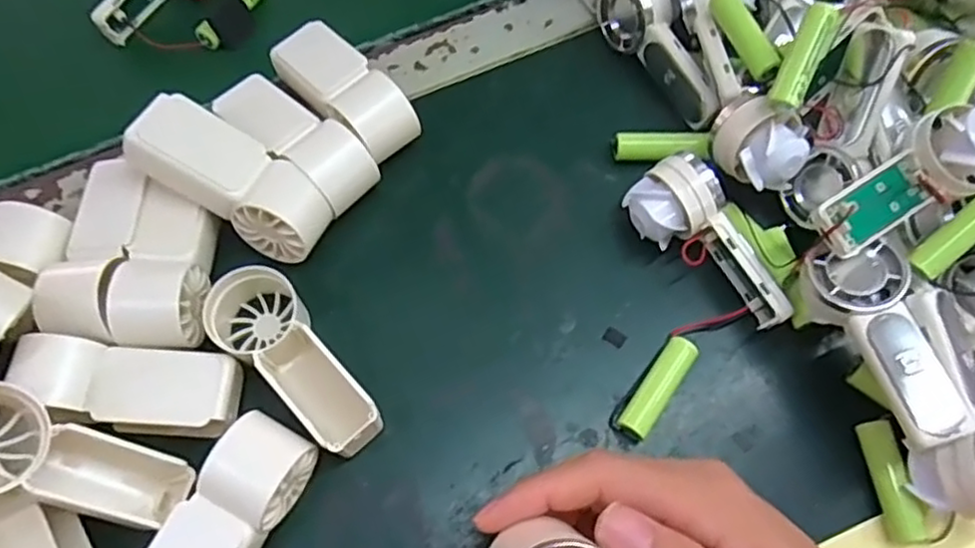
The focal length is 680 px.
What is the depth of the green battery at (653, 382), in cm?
31.2
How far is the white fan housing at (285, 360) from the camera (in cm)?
30.7
